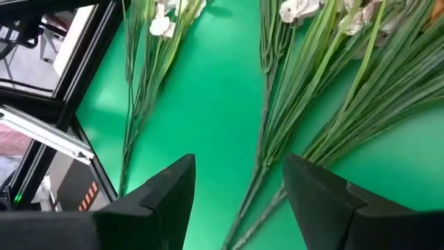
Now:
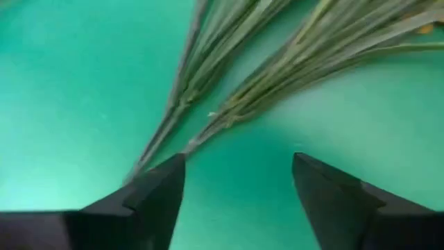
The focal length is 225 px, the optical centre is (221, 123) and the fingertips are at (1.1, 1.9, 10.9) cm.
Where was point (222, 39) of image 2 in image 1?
[289, 111]
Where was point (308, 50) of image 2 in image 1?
[354, 115]
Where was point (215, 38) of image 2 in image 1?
[282, 114]
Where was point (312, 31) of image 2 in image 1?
[354, 100]
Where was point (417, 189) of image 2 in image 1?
out of view
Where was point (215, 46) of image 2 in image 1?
[284, 118]
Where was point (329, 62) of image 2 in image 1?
[378, 121]
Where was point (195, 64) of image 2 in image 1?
[270, 136]
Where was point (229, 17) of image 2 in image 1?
[291, 94]
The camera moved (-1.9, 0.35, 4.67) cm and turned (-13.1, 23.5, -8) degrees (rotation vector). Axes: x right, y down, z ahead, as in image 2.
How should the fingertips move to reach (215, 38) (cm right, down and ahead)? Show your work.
In image 1: (282, 114)
Lens distortion: small
Corrected for the turn = (282, 114) rotated by (13.1, -23.5, 8) degrees = (193, 64)
Shift in y = 64 − 38 = 26 px
Pixels from centre = 64 − 123 = -59 px
Depth = (focal length × move down − pixels from centre × move ahead) / shift = (225 × 0.35 − (-59) × 4.67) / 26 = (78.75 − (-275.53)) / 26 = 354.28 / 26 = 13.6 cm
Right of the camera = (x − centre x) × depth / focal length = (215 − 221) × 13.6 / 225 = -0.4 cm
Down from the camera = (y − centre y) × depth / focal length = (38 − 123) × 13.6 / 225 = -5.1 cm
From the fingertips = (right, down, depth) − fingertips = (-0.4, -5.1, 13.6) − (1.1, 1.9, 10.9) = (-1.5, -7.0, 2.7) cm
Would closing now pinch that exact spot? no
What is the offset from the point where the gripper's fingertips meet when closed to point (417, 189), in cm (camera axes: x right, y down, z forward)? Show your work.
In image 1: out of view, so can't triangulate
Estimated depth ≈ 11.9 cm
Right of the camera ≈ 10.5 cm
Down from the camera ≈ 3.6 cm
From the fingertips = (right, down, depth) − fingertips = (10.5, 3.6, 11.9) − (1.1, 1.9, 10.9) = (9.4, 1.7, 1.0) cm
Would closing now pinch that exact spot? no
